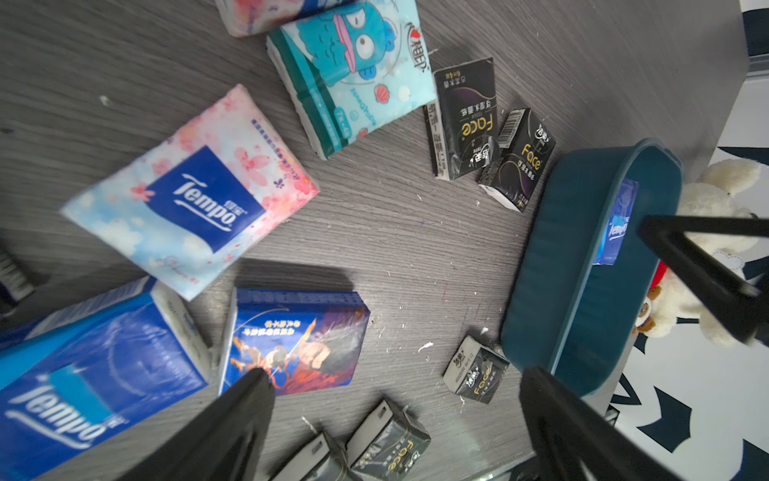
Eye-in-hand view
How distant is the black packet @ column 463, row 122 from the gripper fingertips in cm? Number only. 14.5
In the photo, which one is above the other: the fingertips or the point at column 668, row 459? the fingertips
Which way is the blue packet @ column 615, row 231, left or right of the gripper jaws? right
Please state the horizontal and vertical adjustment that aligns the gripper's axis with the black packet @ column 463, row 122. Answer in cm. 4.6 right, 6.9 up
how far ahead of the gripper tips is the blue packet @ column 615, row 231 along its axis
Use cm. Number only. 14.3
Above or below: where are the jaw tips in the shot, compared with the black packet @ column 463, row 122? below
